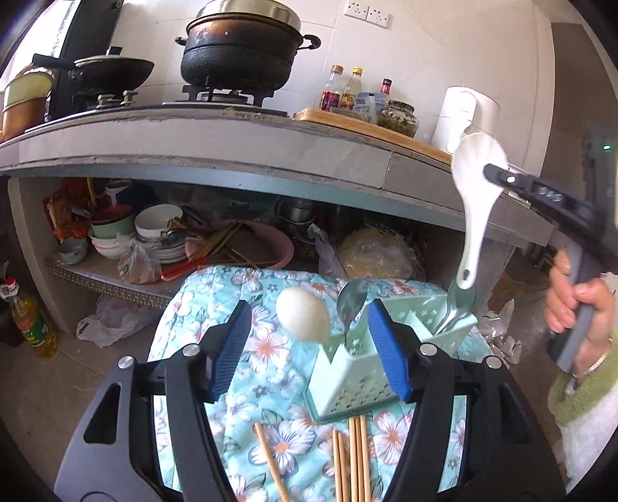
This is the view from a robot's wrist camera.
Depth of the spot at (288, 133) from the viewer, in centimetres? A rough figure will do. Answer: roughly 27 centimetres
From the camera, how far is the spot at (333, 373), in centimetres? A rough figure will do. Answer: roughly 19 centimetres
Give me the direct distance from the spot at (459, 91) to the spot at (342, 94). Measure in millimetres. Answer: roughly 406 millimetres
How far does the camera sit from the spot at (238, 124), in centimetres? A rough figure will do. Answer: roughly 26 centimetres
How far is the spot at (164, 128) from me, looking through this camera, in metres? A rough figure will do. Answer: roughly 0.25 metres
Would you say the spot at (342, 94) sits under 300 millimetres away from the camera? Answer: no
